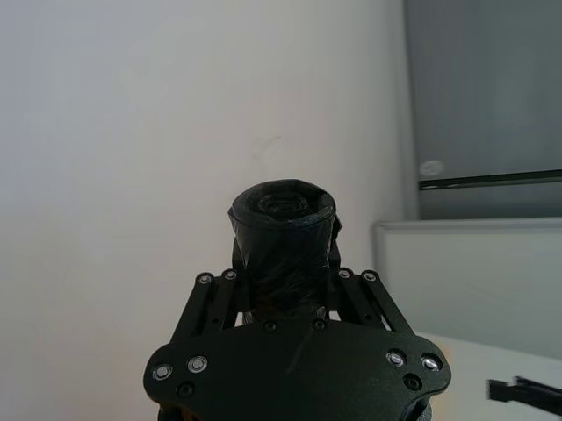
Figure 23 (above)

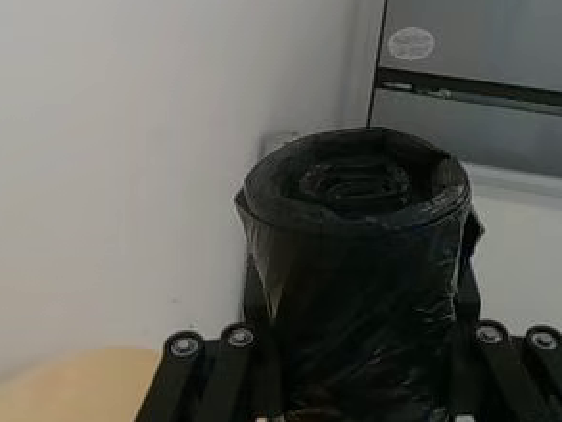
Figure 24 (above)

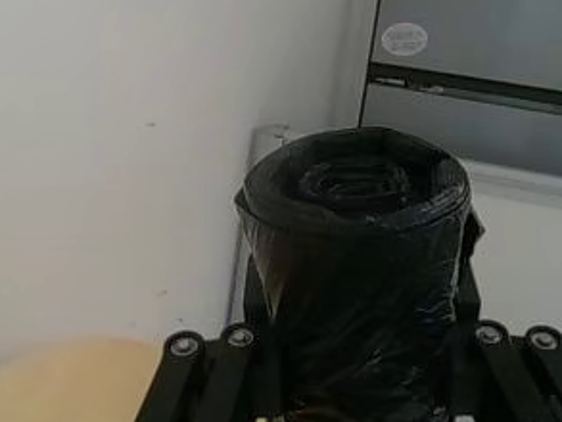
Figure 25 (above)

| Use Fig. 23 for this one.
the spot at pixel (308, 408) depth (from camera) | 0.09 m |
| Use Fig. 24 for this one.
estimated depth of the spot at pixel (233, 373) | 0.16 m |
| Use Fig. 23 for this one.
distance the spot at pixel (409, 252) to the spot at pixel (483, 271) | 0.14 m |
